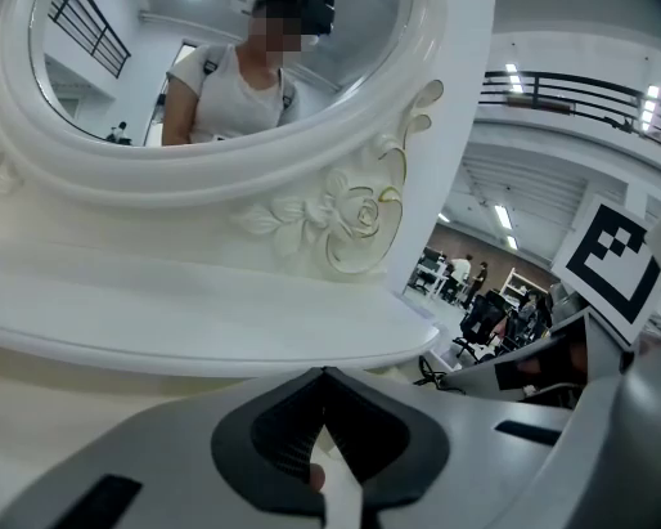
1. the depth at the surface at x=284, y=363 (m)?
0.109 meters
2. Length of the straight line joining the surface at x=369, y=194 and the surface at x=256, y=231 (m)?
0.135 meters
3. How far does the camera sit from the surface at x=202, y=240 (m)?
0.163 meters
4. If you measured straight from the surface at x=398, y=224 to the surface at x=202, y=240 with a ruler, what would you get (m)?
0.247 meters
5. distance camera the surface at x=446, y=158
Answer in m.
0.332 meters
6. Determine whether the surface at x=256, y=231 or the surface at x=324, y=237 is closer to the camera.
The surface at x=256, y=231
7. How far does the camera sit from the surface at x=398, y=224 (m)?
0.273 meters
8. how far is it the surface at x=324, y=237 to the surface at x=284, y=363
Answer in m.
0.149 meters
